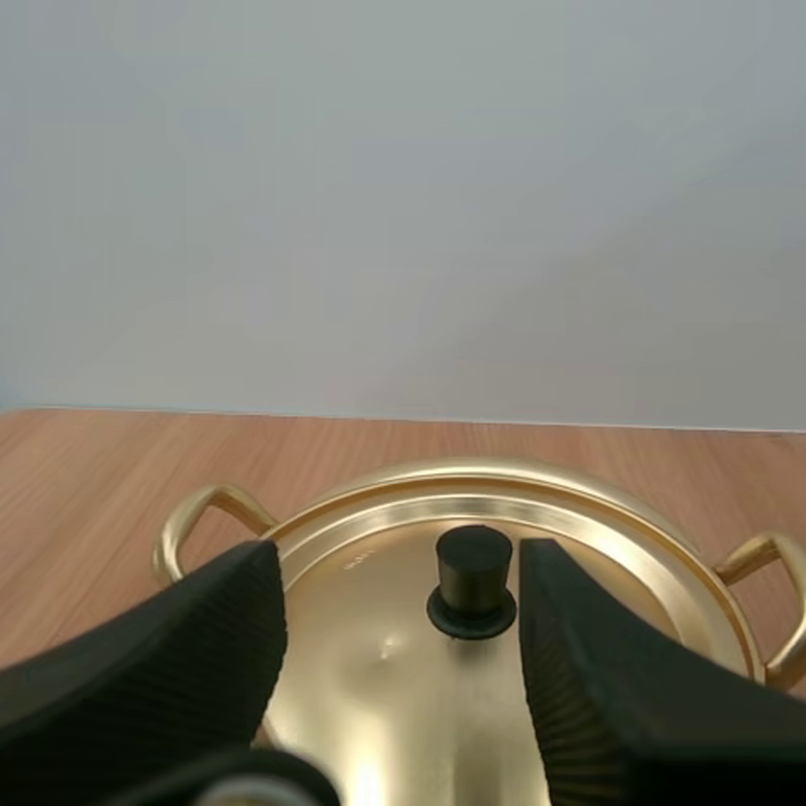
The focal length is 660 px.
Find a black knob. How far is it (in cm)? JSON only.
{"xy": [471, 605], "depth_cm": 19.7}
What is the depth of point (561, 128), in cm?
35.0
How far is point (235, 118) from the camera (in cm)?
35.1
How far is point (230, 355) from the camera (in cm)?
42.5
